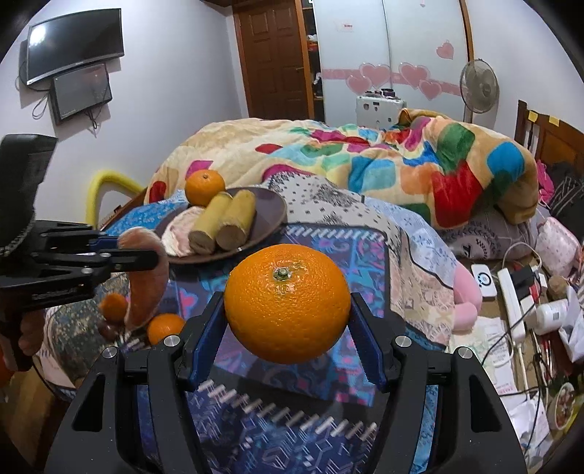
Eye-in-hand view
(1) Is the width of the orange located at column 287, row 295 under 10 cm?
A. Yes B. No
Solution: A.
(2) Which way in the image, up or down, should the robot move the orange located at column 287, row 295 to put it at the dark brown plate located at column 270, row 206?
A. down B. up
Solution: B.
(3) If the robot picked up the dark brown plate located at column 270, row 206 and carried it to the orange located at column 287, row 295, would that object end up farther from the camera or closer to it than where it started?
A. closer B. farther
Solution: A.
